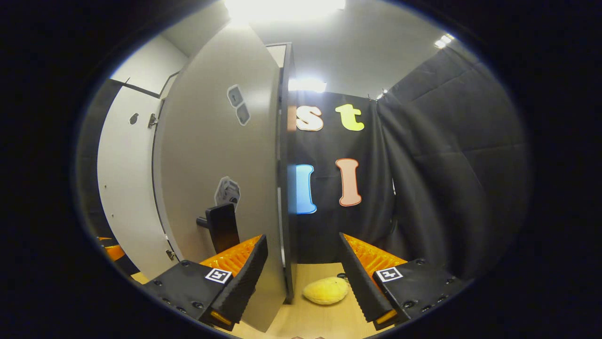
Query: Please verify whether the lens is less than 600 mm from point (327, 124).
Result: No
Query: which of point (410, 238) and point (344, 131) does the camera see from farther away
Result: Point (344, 131)
Query: How far from the camera would you say point (324, 231) is, in mm?
Result: 773 mm
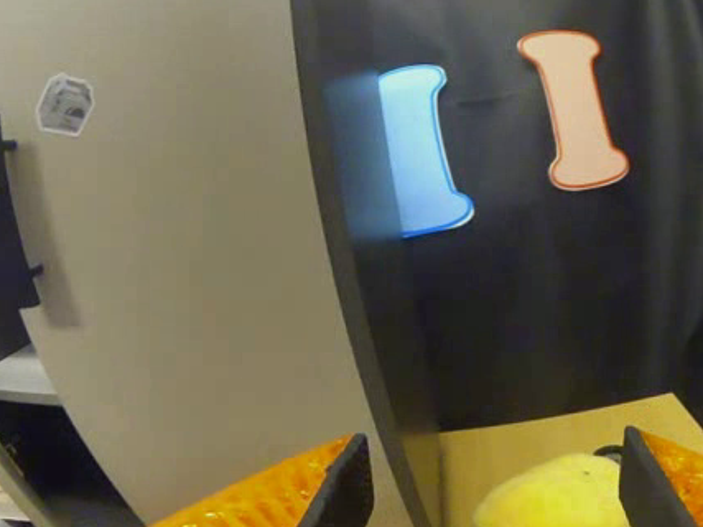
Query: Please verify whether the lens is less than 480 mm from point (94, 201).
Result: Yes
Query: which of point (191, 476) and point (532, 308) does the camera see from farther away
Result: Point (532, 308)
Query: How far from the camera would you say point (647, 409) is, in mm?
Result: 731 mm
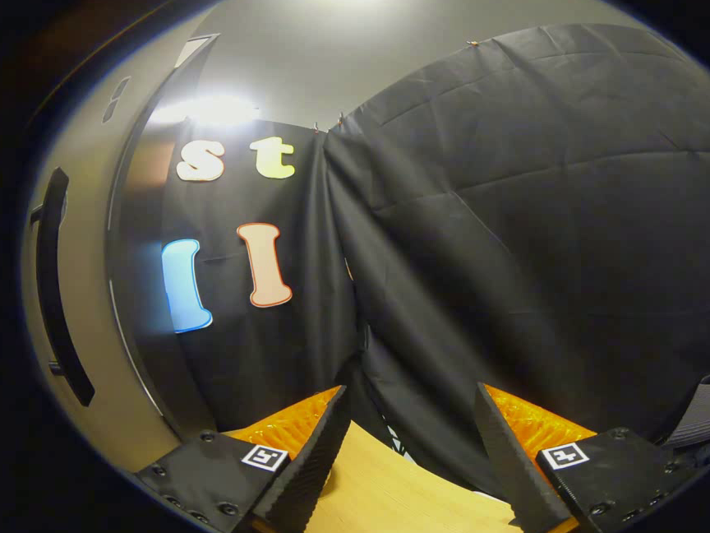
Query: Please verify whether the lens is less than 1000 mm from point (188, 275).
Result: Yes
Query: which of point (333, 187) and point (391, 122) does the camera see from farther away
Result: Point (333, 187)
Query: How far from the camera would you say point (565, 382) is, in mm?
Result: 395 mm
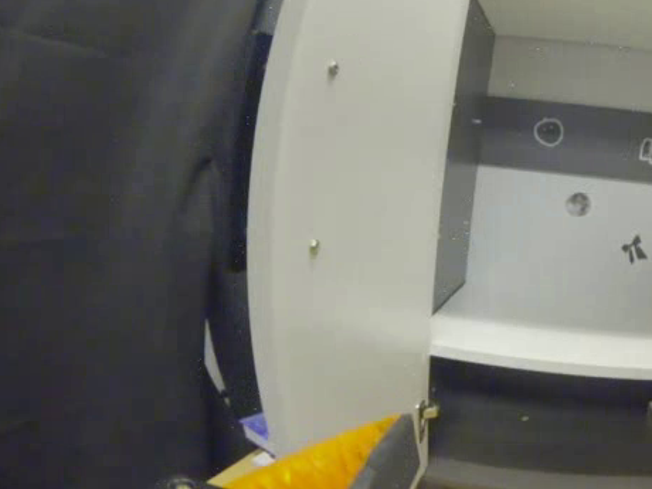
Query: Please verify whether the lens is less than 410 mm from point (394, 20).
Result: Yes
Query: which of point (425, 197) and point (484, 165) does the camera see from farther away
Result: Point (484, 165)
Query: How far from the camera would you say point (179, 367) is, in mm?
Result: 1041 mm
